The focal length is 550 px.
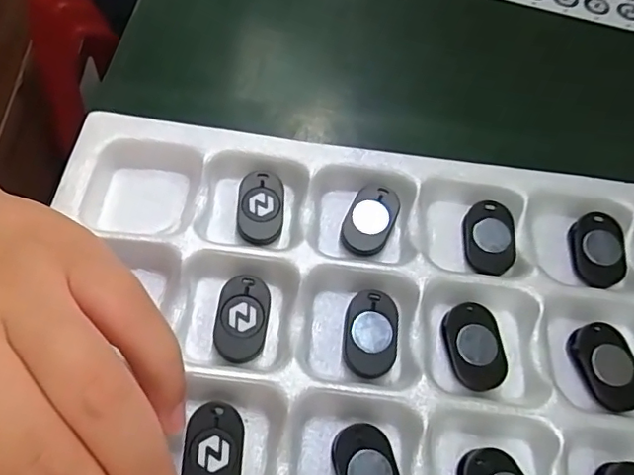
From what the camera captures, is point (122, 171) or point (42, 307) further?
point (122, 171)

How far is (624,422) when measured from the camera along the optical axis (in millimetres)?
183

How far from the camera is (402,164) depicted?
0.224 m

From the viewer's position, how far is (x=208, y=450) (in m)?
0.167

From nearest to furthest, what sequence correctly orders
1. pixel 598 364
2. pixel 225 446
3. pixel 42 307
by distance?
pixel 42 307
pixel 225 446
pixel 598 364

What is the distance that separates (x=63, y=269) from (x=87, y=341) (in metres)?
0.025

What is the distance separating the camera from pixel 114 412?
0.130 meters

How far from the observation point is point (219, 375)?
0.176 metres

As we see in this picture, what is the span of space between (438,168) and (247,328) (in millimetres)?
101

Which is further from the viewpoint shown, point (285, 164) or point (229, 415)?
point (285, 164)

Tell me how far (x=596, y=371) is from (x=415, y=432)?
66mm

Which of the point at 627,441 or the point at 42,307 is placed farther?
the point at 627,441

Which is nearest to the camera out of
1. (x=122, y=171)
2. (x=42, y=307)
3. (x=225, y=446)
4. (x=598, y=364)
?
(x=42, y=307)

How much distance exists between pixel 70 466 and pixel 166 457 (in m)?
0.026

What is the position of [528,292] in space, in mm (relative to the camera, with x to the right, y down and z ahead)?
(74, 19, 201)

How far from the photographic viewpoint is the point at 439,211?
0.758 ft

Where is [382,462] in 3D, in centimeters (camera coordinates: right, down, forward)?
(1.9, 6.8, 17.1)

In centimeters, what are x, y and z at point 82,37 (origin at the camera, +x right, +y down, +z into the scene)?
(-33.3, -28.4, 75.5)

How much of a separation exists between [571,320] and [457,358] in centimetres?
4.8

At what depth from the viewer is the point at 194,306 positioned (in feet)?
0.642

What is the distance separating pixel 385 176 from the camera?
0.223 meters

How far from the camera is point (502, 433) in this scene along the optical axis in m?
0.185

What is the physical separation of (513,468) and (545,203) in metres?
0.105
